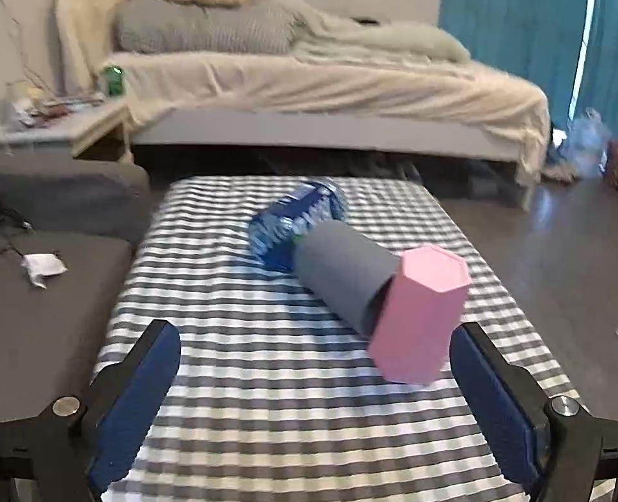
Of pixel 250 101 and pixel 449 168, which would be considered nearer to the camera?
pixel 250 101

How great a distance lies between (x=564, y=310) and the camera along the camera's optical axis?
112.4 cm

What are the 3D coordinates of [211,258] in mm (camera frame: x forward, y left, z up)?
(414, 104, -9)

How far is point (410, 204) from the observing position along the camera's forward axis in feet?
1.851

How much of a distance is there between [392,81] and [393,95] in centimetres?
5.8

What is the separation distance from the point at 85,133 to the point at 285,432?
3.583 feet

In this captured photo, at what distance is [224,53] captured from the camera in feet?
4.713

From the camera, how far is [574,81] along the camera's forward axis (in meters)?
2.871

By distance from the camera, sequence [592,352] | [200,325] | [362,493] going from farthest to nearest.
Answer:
[592,352] → [200,325] → [362,493]

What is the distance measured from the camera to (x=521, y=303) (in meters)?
1.156

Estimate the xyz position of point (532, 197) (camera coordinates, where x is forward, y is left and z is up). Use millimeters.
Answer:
(1891, -1224, 276)

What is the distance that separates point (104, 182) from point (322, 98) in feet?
3.140

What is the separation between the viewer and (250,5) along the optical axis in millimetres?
1523

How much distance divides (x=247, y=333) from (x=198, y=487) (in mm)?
145

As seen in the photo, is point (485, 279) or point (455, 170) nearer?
point (485, 279)

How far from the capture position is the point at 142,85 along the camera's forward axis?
1358 millimetres

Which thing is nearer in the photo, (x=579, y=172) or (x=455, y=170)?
(x=455, y=170)

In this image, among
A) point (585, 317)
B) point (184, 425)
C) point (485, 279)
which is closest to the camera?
point (184, 425)

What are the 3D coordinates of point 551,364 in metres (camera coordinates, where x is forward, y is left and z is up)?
(0.302, -0.221, -0.109)

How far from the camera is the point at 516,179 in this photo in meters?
1.635

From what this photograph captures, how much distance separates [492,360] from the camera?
0.297 ft

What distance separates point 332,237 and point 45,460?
0.960ft

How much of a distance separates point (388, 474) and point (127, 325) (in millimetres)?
245
